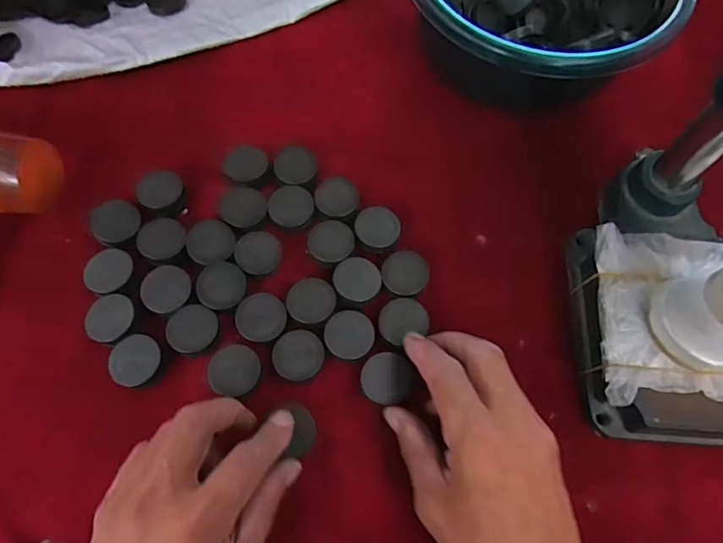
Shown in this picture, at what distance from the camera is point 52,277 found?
1.127 ft

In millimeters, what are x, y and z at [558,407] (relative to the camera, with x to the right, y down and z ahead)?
(125, 86, 322)

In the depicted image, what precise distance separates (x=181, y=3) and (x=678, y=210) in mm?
424

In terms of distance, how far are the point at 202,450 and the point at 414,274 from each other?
168 mm

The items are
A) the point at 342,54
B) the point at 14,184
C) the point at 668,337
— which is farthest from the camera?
the point at 342,54

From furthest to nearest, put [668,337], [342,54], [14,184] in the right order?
[342,54], [14,184], [668,337]

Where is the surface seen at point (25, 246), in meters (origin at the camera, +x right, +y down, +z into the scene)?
(-0.231, -0.017, 0.349)

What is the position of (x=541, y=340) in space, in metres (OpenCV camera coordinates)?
(0.120, 0.046, 0.339)

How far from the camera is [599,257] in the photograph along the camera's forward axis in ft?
1.075

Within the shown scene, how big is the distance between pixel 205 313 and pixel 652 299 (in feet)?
0.918

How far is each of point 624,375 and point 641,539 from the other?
0.093 metres

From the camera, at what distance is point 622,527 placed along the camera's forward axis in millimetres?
296

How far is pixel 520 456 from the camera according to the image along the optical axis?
9.43 inches

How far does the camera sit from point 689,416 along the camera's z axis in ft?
0.970

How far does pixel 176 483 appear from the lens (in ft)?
0.775

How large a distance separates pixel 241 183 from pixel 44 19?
0.228 m

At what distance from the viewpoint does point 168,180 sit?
35.8 cm

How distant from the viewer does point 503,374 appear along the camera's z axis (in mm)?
274

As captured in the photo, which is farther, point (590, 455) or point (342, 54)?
point (342, 54)

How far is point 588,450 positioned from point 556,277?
0.116 metres

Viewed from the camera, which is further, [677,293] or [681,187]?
[681,187]

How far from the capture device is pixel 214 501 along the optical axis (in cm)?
23.0

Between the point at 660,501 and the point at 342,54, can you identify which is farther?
the point at 342,54
